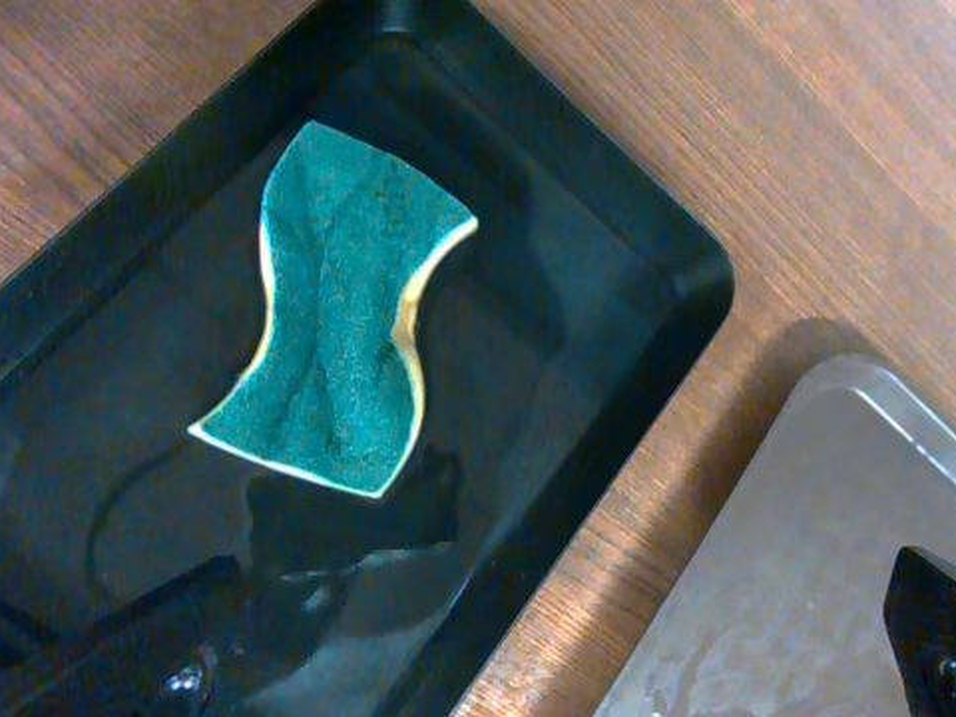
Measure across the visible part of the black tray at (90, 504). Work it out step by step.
Actual size: about 19.1 cm
Edge pixels: (96, 203), (519, 608)
Size in pixels = sqrt((519 - 96)^2 + (608 - 203)^2) = 586 px
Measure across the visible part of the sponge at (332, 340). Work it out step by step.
Actual size: about 11.6 cm
Edge pixels: (290, 475), (391, 156)
Size in pixels = sqrt((391 - 290)^2 + (475 - 156)^2) = 335 px
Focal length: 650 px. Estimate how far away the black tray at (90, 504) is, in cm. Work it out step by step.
Distance from the camera = focal length * actual size / size in pixels = 650 * 19.1 / 586 = 21.2 cm
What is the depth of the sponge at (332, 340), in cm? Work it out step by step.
Distance from the camera = focal length * actual size / size in pixels = 650 * 11.6 / 335 = 22.5 cm
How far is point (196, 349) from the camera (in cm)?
23.2
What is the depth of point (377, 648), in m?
0.243
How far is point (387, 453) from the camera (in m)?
0.222
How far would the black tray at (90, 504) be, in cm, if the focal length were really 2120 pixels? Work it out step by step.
Distance from the camera = focal length * actual size / size in pixels = 2120 * 19.1 / 586 = 69.1 cm
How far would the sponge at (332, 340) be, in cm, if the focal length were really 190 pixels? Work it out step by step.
Distance from the camera = focal length * actual size / size in pixels = 190 * 11.6 / 335 = 6.6 cm
